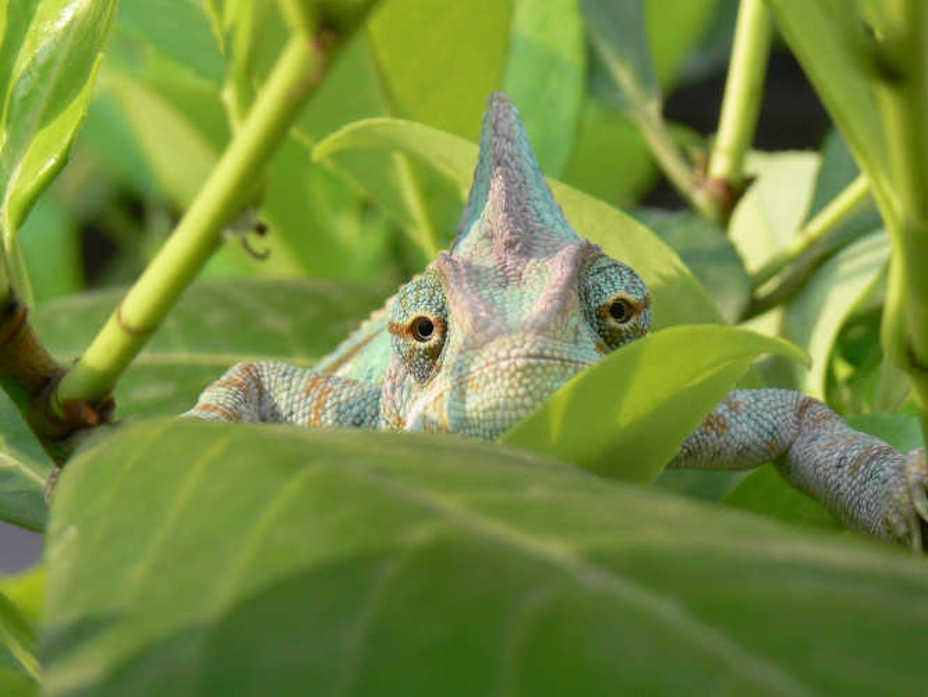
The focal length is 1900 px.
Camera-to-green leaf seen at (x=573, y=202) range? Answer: 362 mm
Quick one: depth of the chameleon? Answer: 363 mm
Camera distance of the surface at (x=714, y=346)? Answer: 293 mm
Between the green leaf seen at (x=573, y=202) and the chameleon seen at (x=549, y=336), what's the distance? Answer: 26 mm
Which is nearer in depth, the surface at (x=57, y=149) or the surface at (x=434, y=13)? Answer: the surface at (x=57, y=149)
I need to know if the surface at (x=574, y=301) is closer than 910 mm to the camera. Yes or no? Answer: yes
